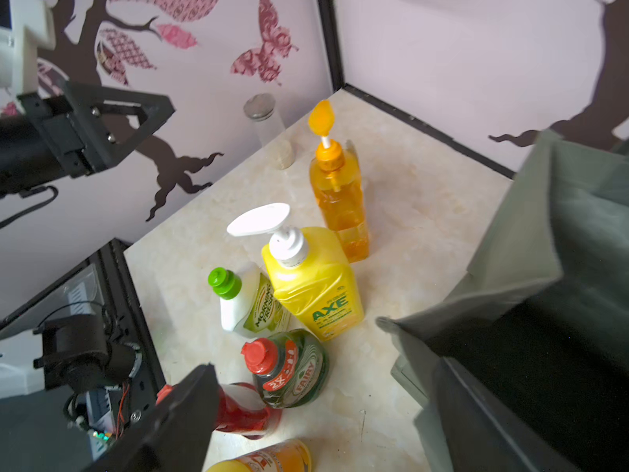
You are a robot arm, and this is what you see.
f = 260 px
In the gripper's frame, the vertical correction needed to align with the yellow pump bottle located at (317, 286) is 8.3 cm down.
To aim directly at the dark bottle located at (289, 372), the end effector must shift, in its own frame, down.
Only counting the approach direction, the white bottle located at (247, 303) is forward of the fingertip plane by 19.8 cm.
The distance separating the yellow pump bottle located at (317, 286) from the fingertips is 17.6 cm.
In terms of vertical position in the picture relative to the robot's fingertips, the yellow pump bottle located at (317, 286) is further up.
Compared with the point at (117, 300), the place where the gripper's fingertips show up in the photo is lower.
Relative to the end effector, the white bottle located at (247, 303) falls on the left.
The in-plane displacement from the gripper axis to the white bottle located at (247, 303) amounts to 10.2 cm left and 14.3 cm down.
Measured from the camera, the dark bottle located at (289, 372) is 27.6 cm away.
